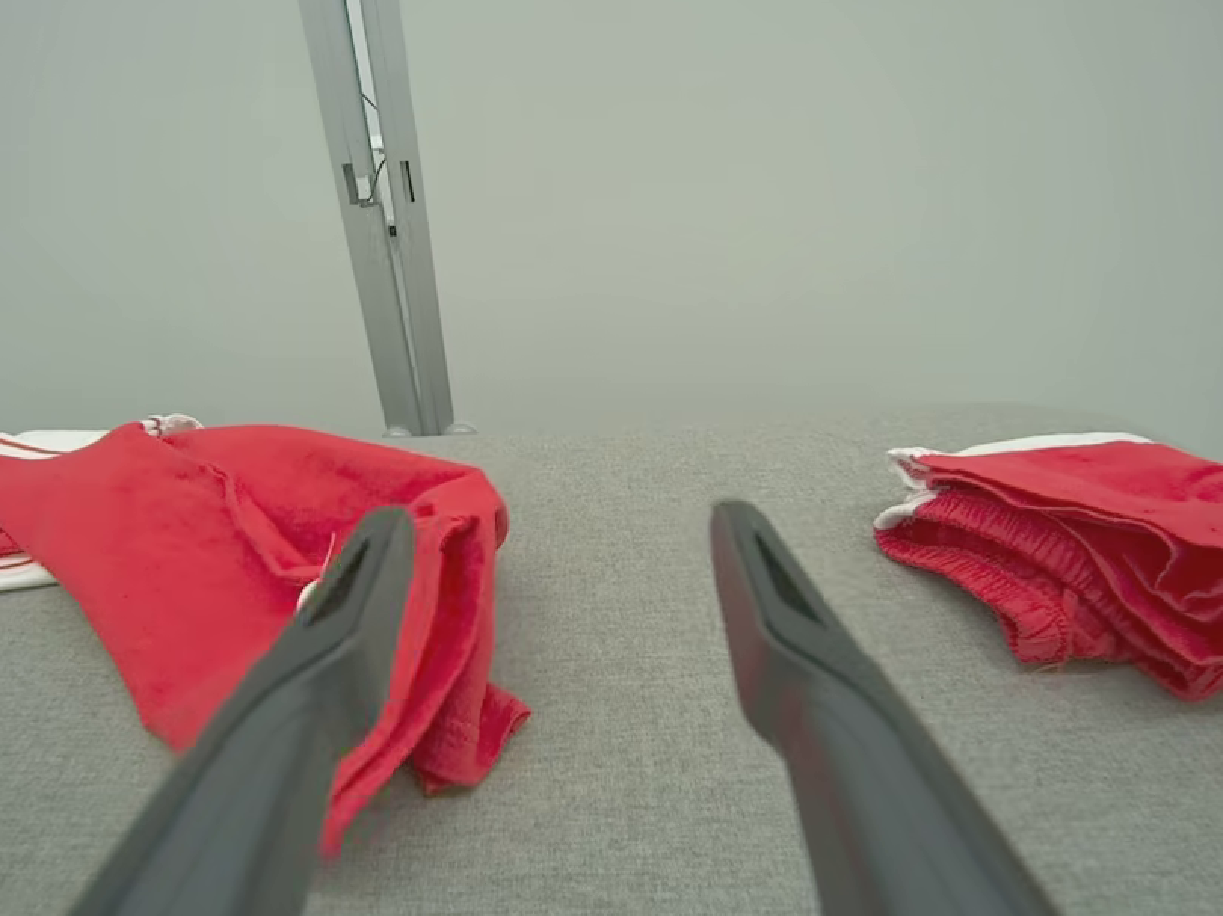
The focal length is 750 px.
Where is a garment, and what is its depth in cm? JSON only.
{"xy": [219, 560], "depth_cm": 30.8}
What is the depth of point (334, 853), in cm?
22.2
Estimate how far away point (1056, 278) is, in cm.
70.1
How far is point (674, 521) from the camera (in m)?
0.36
